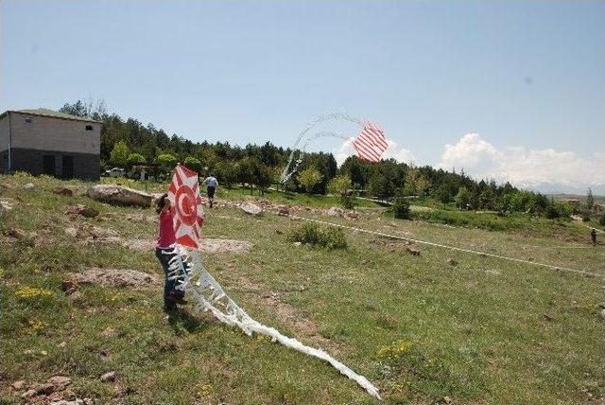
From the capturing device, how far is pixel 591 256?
39.7 metres

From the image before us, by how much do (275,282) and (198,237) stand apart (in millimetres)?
4853

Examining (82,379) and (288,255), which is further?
(288,255)

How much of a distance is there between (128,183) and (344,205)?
24.6 metres

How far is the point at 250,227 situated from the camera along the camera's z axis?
25547mm

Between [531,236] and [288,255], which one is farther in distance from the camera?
[531,236]

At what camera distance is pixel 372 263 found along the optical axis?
20250 millimetres

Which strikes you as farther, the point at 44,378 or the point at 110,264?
the point at 110,264

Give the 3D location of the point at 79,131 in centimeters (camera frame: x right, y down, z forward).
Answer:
(-1981, -635, 4194)

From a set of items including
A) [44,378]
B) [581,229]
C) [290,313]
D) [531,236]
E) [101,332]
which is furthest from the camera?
[581,229]

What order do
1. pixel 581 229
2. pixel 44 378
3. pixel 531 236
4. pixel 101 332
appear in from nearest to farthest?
pixel 44 378, pixel 101 332, pixel 531 236, pixel 581 229

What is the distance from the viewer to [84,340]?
29.5 ft

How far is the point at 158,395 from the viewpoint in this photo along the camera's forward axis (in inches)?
298

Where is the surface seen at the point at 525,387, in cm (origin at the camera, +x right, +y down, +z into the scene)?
(478, 397, 1012)

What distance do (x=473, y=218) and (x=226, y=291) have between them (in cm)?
5745

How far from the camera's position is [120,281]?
1235 centimetres

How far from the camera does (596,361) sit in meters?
12.3

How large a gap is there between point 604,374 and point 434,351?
4.45 m

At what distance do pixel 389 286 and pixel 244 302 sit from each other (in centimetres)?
602

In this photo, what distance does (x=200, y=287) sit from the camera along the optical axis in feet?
36.4

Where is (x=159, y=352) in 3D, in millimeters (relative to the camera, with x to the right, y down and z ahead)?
(-2704, 2829, 8898)

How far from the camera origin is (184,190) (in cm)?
1086

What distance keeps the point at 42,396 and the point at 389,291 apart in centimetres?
1101
